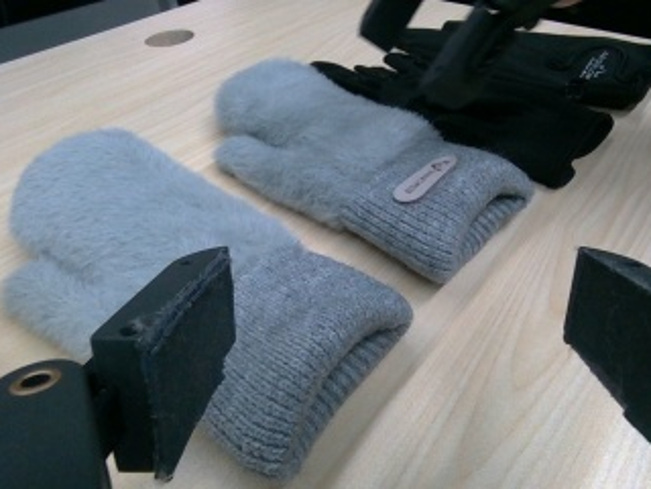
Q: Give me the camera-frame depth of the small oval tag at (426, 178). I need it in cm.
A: Approximately 20.1 centimetres.
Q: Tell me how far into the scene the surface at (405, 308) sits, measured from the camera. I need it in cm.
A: Approximately 16.8 centimetres.
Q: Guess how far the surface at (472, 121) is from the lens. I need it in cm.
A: Approximately 28.7 centimetres.
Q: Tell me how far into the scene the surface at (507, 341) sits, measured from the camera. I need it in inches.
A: Approximately 7.0 inches.
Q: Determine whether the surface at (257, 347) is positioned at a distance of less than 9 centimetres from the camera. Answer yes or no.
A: No.
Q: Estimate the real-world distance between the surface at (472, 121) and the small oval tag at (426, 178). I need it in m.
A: Approximately 0.113 metres.
